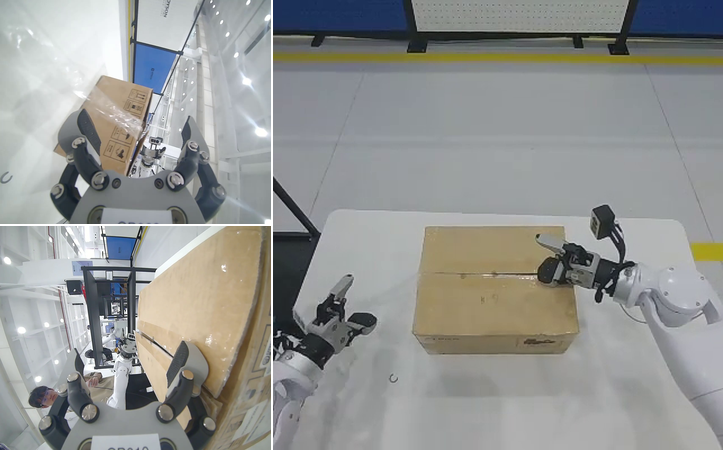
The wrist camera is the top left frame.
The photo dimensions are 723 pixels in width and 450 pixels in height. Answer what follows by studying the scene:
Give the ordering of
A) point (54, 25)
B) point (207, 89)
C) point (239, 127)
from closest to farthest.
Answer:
point (54, 25), point (239, 127), point (207, 89)

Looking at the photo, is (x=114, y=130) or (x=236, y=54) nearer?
(x=114, y=130)

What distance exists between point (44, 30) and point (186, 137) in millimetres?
228

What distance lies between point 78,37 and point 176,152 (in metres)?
6.150

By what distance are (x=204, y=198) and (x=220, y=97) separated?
6962 millimetres

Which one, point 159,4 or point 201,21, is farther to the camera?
point 201,21

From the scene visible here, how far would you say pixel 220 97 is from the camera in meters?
5.353

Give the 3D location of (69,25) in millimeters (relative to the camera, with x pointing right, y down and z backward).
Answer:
(-116, -146, -159)

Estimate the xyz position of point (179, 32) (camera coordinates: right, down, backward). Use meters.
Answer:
(0.757, -1.461, -1.801)

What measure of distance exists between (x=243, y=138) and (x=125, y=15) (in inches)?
224.05

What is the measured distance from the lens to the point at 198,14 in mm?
1508

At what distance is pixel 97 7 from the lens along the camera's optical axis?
0.200 m

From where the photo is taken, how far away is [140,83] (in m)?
3.260

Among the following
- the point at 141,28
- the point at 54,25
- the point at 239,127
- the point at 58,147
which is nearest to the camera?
the point at 54,25

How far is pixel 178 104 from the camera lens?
7.240 metres

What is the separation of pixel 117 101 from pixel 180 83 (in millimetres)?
8218

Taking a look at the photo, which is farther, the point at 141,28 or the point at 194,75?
the point at 194,75

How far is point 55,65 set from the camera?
0.160 meters

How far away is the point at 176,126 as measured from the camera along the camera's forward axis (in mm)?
6937

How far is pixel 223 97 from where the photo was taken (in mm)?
5179

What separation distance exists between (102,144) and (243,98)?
19.981 feet

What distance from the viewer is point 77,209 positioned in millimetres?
49

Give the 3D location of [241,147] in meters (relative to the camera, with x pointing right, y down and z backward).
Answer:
(4.203, 1.466, -3.808)
